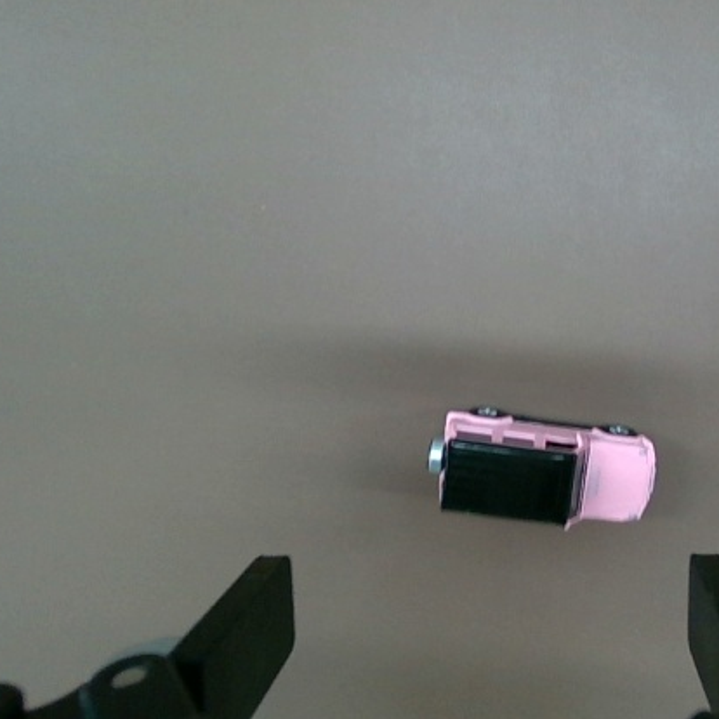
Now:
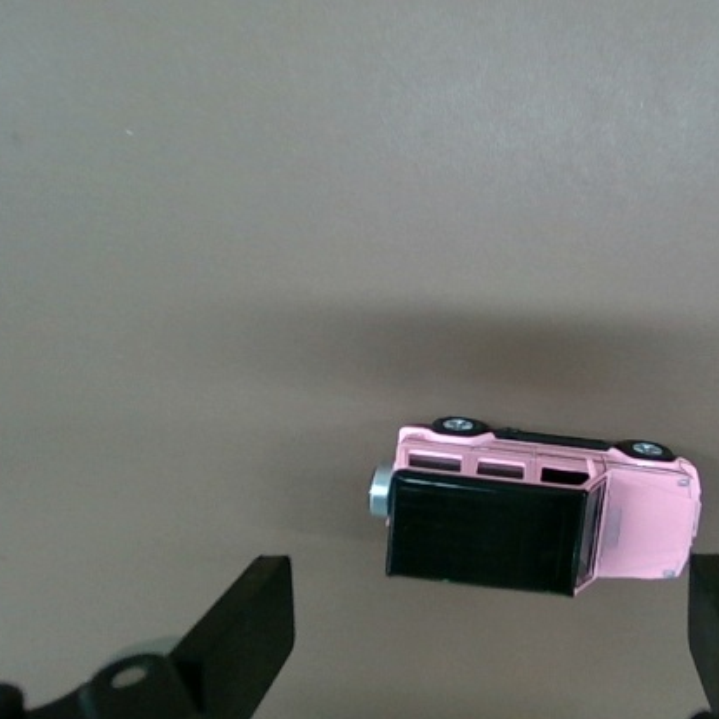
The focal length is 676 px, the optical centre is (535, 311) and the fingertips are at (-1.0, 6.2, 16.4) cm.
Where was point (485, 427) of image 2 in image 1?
[506, 413]
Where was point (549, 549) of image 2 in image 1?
[551, 495]
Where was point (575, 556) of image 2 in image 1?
[568, 501]
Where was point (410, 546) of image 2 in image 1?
[457, 490]
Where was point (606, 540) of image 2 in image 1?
[589, 491]
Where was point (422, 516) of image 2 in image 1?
[466, 470]
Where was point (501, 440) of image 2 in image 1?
[517, 422]
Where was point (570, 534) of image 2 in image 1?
[565, 484]
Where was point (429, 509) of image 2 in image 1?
[471, 465]
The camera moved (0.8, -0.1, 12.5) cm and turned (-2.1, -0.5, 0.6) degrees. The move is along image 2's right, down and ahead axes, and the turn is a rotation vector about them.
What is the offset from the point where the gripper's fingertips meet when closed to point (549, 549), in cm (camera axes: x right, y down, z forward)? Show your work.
Same point in image 1: (551, 495)
Lens distortion: small
Without the rotation = (551, 495) rotated by (2.1, 0.5, -0.6) degrees = (559, 468)
Disparity in y = 468 - 549 = -81 px
Pixels from centre = 468 - 311 = 157 px
Depth = (focal length · move down - pixels from centre · move ahead) / disparity = (676 · (-0.1) - 157 · 12.5) / (-81) = (-67.6 - 1962.5) / (-81) = -2030.1 / (-81) = 25.1 cm
Right of the camera = (x - centre x) · depth / focal length = (549 - 535) · 25.1 / 676 = 0.5 cm
Down from the camera = (y - centre y) · depth / focal length = (549 - 311) · 25.1 / 676 = 8.8 cm
From the fingertips = (right, down, depth) - fingertips = (0.5, 8.8, 25.1) - (-1.0, 6.2, 16.4) = (1.5, 2.6, 8.7) cm
Between the fingers? no
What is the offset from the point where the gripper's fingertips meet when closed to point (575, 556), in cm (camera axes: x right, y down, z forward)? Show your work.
Same point in image 1: (568, 501)
Lens distortion: small
Without the rotation = (568, 501) rotated by (2.1, 0.5, -0.6) degrees = (575, 474)
Disparity in y = 474 - 556 = -82 px
Pixels from centre = 474 - 311 = 163 px
Depth = (focal length · move down - pixels from centre · move ahead) / disparity = (676 · (-0.1) - 163 · 12.5) / (-82) = (-67.6 - 2037.5) / (-82) = -2105.1 / (-82) = 25.7 cm
Right of the camera = (x - centre x) · depth / focal length = (575 - 535) · 25.7 / 676 = 1.5 cm
Down from the camera = (y - centre y) · depth / focal length = (556 - 311) · 25.7 / 676 = 9.3 cm
From the fingertips = (right, down, depth) - fingertips = (1.5, 9.3, 25.7) - (-1.0, 6.2, 16.4) = (2.5, 3.1, 9.3) cm
Between the fingers? no
